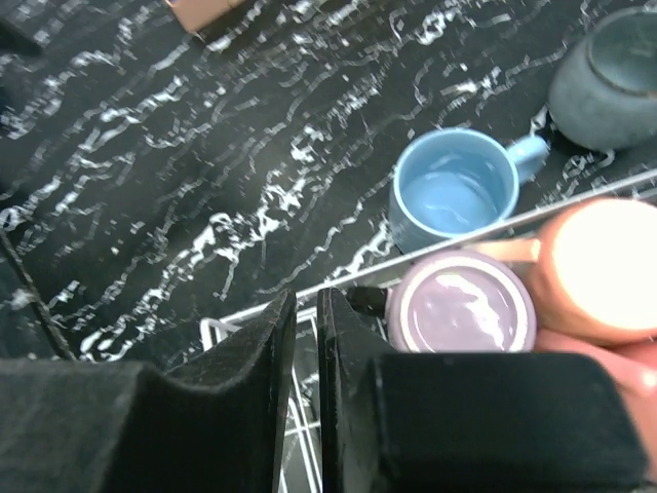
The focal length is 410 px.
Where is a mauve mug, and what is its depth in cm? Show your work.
Location: (459, 302)
Edge pixels: (387, 301), (530, 301)
Size in pixels = 530 − 387 = 143 px
Real size ≈ 8.0 cm
Depth = focal length × real size / size in pixels = 410 × 8.0 / 143 = 22.9 cm
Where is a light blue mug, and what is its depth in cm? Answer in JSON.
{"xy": [457, 182], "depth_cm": 38.2}
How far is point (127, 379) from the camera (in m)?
0.035
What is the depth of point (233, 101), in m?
0.464
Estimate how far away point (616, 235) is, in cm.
22.3
